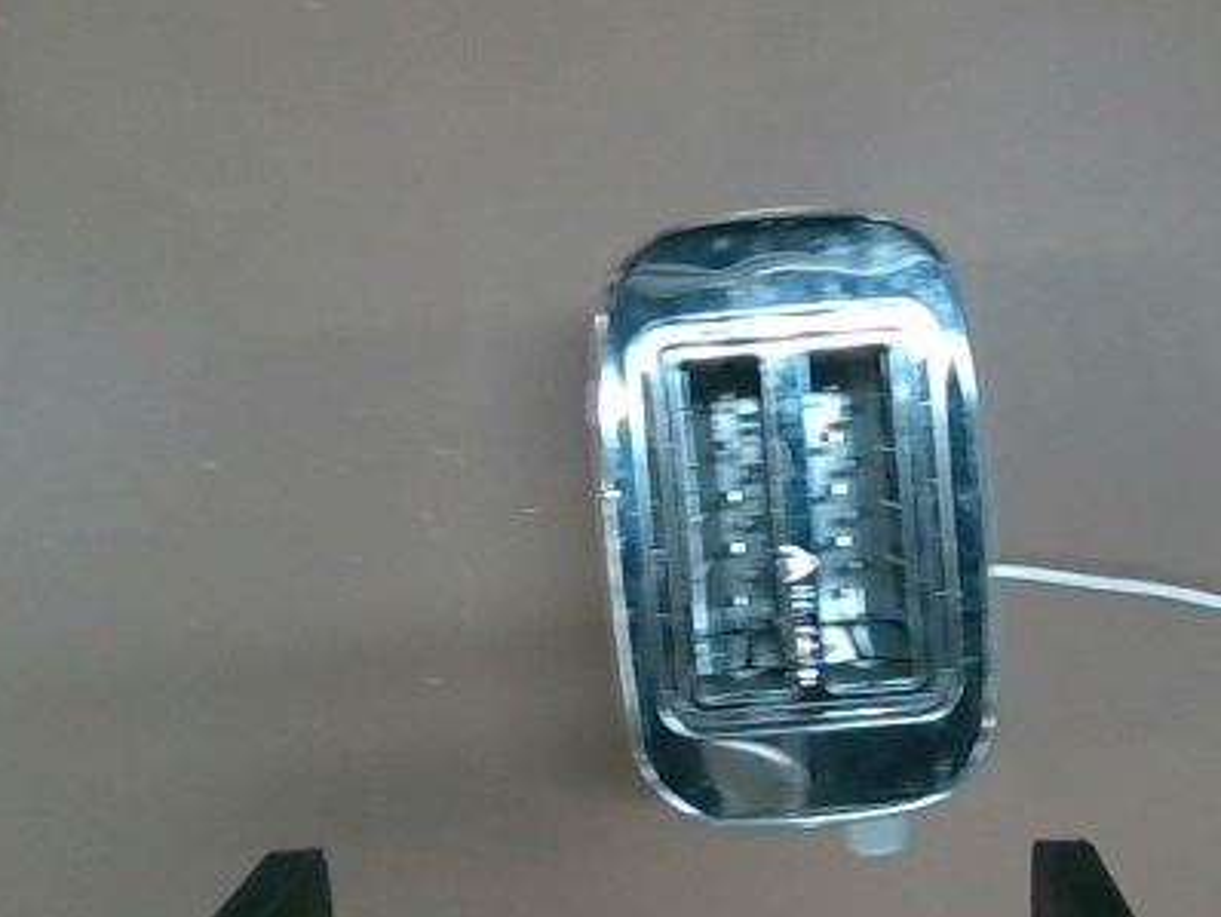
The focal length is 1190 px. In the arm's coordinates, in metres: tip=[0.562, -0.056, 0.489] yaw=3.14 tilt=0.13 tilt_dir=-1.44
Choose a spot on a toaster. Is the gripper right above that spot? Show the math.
Toaster: pixel (796, 516)
Going straight down, the gripper lands at: (745, 582)
Gap right in the picture ~ 0.022 m
Gap up in the picture ~ 0.030 m
Picture right, in the arm's axes = (cos(yaw), sin(yaw)) = (cos(3.14), sin(3.14)) = (-1.000, 0.002)
Picture up, in the arm's axes = (-sin(yaw), cos(yaw)) = (-0.002, -1.000)
Move = gap right * picture right + gap up * picture up = 0.022 * (-1.000, 0.002) + 0.030 * (-0.002, -1.000) = (-0.022, -0.030) m
New position = tip + move = (0.562, -0.056) + (-0.022, -0.030) = (0.540, -0.086) m
Length of the move = sqrt((-0.022)**2 + (-0.030)**2) = 0.037 m
Lined up (within 0.02 m)? 0.037 >= 0.02, so no
